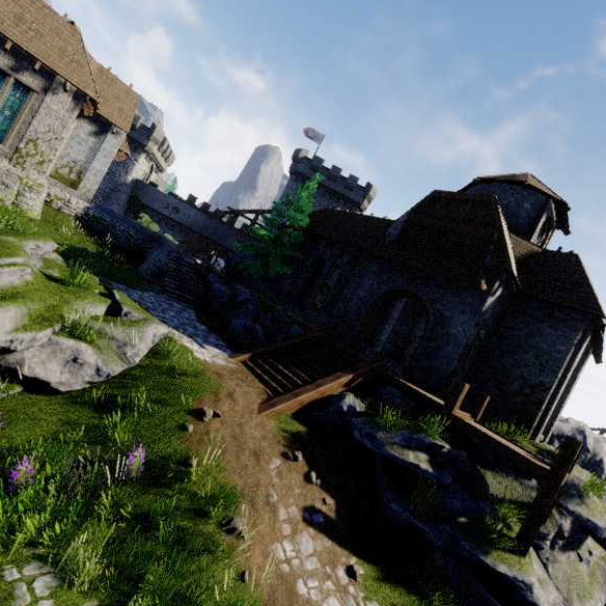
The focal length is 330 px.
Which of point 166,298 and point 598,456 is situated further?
point 598,456

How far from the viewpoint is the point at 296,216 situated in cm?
2261

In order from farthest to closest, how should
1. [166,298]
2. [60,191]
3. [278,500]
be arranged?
[60,191] → [166,298] → [278,500]

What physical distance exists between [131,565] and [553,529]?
1214 cm

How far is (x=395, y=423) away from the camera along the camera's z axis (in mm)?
9450

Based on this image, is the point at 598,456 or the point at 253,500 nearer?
the point at 253,500

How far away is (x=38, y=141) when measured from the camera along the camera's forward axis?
19.0 meters

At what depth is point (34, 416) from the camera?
272 inches

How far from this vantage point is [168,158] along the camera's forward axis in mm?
49064

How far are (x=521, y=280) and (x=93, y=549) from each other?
17.7 meters

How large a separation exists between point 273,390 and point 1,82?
2171 centimetres

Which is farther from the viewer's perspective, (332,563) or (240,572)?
(332,563)

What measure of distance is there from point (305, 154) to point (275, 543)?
43373 millimetres

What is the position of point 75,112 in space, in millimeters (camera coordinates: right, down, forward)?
(-13338, -11192, 19675)

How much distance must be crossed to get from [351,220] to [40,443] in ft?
74.1

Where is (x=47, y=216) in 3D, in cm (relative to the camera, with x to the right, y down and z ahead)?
(-1561, -532, 2058)

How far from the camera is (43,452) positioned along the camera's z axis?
615 centimetres

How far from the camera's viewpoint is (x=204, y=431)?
26.0ft

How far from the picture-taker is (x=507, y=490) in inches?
432

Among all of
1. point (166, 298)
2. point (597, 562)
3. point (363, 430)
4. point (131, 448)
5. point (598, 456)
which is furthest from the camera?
point (598, 456)

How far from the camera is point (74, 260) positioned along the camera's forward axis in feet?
47.1

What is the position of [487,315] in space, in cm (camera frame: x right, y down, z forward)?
(780, 54, 1389)

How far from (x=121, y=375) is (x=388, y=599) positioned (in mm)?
8004
